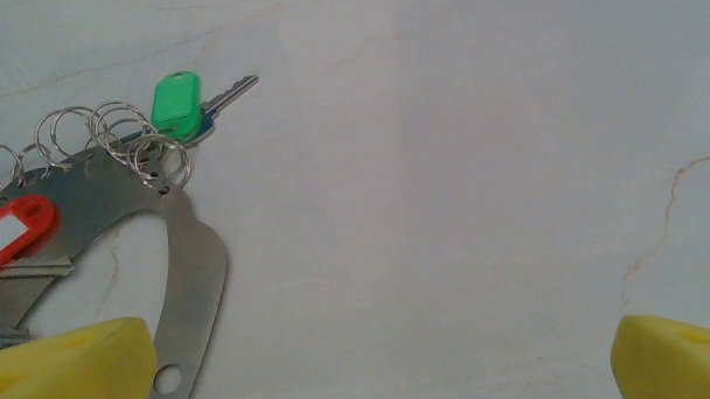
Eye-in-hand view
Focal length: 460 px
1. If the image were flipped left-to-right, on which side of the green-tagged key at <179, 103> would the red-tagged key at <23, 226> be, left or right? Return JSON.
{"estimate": "right"}
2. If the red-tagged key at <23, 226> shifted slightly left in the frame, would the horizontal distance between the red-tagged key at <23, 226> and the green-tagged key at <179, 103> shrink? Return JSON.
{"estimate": "no"}
